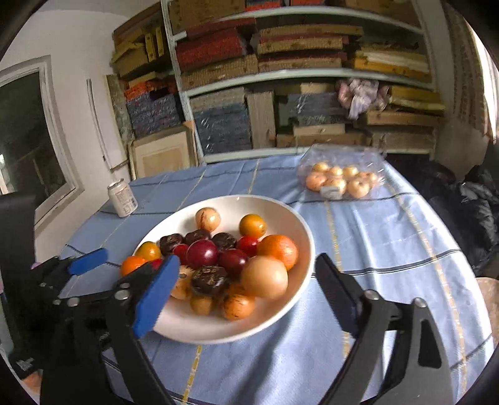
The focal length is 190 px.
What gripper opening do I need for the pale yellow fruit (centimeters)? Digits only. 4.5
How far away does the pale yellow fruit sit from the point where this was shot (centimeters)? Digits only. 16.2
